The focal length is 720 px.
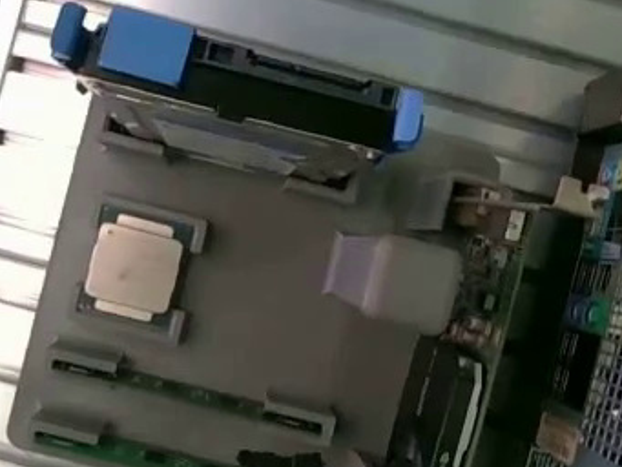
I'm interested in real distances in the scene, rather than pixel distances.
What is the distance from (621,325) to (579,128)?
0.11m

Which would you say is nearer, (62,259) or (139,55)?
(139,55)

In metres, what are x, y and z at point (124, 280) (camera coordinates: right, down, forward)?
(-0.093, 0.023, 0.352)

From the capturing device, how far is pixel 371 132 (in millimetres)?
229

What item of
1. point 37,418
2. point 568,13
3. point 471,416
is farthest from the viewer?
point 568,13

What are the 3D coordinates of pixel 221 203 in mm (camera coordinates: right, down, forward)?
(-47, -16, 371)

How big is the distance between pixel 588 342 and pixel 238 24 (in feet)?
0.78

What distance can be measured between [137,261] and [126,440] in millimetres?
94

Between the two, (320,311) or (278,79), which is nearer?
(278,79)

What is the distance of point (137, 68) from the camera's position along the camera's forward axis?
216 mm

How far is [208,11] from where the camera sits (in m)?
0.38

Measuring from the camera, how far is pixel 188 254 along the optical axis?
0.37m

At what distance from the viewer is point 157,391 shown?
0.37 meters

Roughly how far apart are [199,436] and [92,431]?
5.6 cm

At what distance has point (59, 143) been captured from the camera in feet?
1.21

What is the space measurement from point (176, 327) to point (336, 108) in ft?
0.57

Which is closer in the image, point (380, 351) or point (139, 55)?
point (139, 55)

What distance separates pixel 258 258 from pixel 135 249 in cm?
6.3

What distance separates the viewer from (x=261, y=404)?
36.6 centimetres

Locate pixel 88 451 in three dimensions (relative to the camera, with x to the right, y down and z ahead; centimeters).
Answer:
(-10.7, 10.5, 34.0)

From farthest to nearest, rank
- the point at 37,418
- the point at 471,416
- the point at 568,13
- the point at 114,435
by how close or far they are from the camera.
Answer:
the point at 568,13 > the point at 114,435 > the point at 37,418 > the point at 471,416

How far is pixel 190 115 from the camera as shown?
0.782ft

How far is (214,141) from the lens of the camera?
0.29 metres
